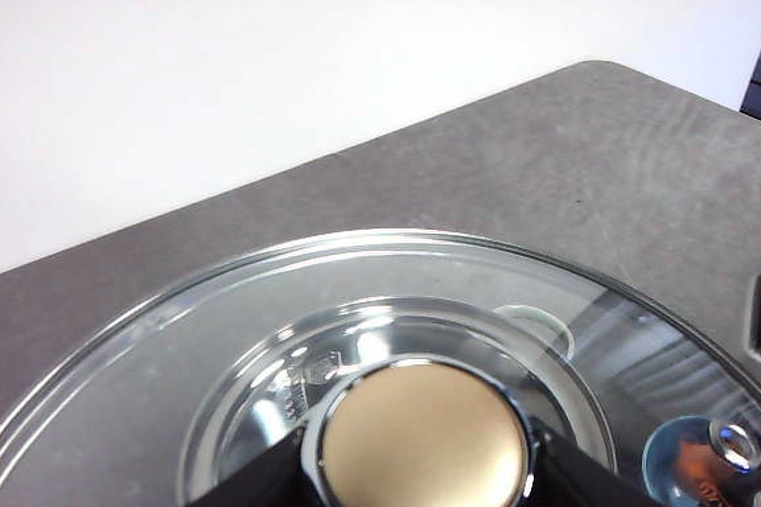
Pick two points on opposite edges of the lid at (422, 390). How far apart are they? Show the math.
Real size ≈ 19.6 cm
Endpoints: (31, 393), (759, 388)
Size in the image = √((759 - 31)² + (393 - 388)²) = 728 px
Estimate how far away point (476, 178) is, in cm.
77.6
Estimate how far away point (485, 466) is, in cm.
10.2
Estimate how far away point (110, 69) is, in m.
0.615
